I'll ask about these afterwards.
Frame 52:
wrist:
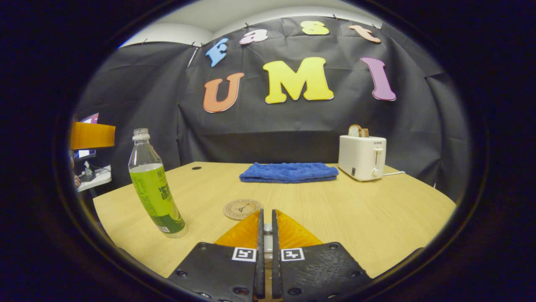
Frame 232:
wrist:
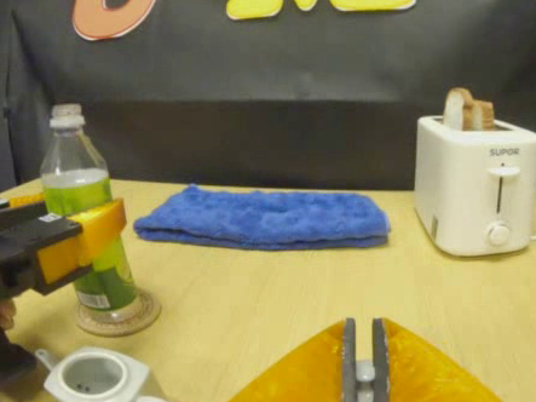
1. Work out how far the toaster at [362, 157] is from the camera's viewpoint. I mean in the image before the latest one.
35.3cm
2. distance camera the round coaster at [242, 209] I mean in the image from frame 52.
26.8cm
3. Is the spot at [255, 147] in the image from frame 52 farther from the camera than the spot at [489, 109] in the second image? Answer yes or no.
yes
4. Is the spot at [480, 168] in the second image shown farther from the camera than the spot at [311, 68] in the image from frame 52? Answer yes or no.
no
